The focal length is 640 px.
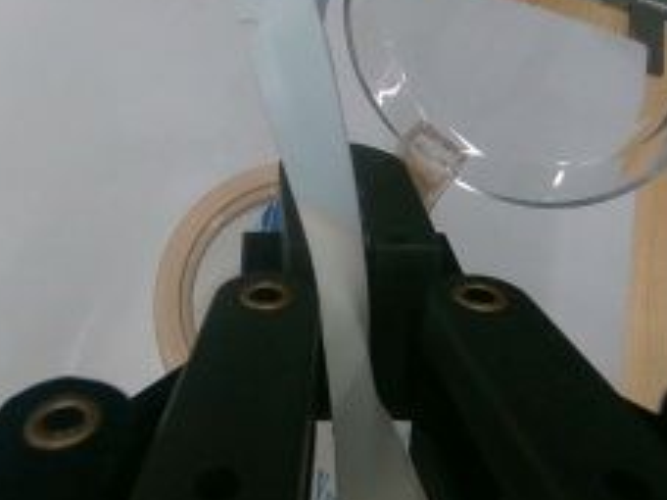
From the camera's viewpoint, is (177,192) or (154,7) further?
(154,7)

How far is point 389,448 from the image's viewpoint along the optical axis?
0.295 feet

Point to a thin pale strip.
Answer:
(304, 51)

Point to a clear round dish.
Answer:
[536,39]

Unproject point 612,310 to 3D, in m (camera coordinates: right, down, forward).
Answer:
(0.122, 0.026, 0.289)

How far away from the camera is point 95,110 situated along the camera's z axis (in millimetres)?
273

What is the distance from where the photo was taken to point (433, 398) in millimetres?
80

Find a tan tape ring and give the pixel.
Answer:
[186, 266]

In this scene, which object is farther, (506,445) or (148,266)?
(148,266)

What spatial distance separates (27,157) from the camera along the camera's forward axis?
260 millimetres

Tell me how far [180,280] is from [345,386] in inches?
3.33

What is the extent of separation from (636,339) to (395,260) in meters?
0.245

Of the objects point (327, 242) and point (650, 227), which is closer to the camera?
point (327, 242)

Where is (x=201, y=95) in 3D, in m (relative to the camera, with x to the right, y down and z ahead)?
(-0.061, -0.070, 0.285)

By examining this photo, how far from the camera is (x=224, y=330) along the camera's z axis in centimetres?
7.2

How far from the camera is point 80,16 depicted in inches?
11.28

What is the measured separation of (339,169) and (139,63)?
22.8 cm

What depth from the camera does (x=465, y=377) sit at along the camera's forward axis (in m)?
0.069

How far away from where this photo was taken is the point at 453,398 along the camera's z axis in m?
0.072
